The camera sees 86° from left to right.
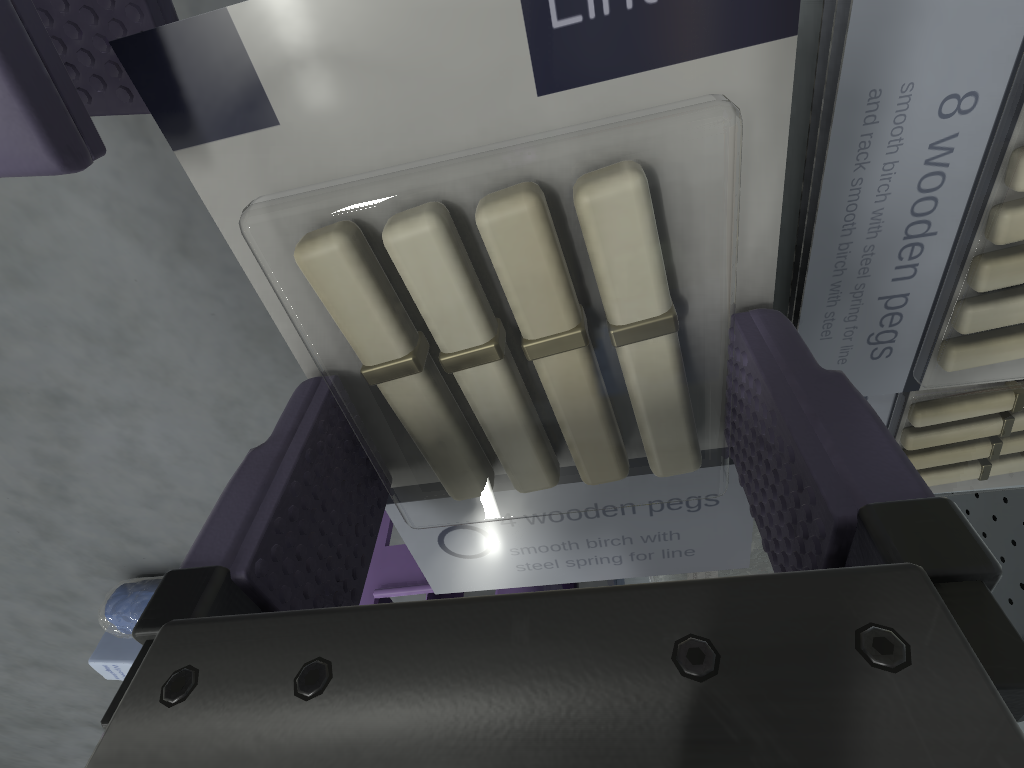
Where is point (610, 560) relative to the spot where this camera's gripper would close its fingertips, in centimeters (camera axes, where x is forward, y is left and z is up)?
(4.5, -2.6, -5.2)

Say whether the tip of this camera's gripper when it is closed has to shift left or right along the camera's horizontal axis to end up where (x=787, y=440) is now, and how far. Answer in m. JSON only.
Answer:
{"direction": "right", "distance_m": 0.038}

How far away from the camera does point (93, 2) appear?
3.75 inches

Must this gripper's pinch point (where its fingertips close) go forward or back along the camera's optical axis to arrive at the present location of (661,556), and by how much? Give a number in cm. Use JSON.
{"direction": "forward", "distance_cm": 4.3}

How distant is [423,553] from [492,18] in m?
0.148

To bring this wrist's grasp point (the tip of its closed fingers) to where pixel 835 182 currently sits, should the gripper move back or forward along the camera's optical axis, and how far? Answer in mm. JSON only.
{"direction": "forward", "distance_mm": 63}

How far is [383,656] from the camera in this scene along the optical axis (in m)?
0.064

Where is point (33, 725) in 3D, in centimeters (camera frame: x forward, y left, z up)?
(187.5, 164.8, -117.6)

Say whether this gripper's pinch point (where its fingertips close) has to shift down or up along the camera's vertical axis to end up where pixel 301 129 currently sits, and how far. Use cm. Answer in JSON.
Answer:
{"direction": "up", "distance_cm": 5.0}

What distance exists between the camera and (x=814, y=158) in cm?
20.3

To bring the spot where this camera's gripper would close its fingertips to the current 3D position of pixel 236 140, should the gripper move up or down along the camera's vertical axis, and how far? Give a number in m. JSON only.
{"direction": "up", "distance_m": 0.049}

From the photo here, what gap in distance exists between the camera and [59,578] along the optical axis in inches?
48.55

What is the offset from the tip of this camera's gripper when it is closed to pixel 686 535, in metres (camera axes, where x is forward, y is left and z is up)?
(0.035, -0.047, -0.041)

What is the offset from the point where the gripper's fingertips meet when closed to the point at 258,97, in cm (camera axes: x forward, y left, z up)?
(-3.9, 4.9, 5.4)

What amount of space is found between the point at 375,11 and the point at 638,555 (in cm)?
15.6

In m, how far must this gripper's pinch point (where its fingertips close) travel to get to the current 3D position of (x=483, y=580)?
0.085

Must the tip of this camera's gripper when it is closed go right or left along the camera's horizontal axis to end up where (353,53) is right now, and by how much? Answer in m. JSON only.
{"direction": "left", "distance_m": 0.032}

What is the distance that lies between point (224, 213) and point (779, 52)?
0.333 feet

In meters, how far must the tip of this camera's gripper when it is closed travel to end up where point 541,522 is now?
0.049

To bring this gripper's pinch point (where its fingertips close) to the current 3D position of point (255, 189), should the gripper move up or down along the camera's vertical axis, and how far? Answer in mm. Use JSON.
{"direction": "up", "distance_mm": 42}
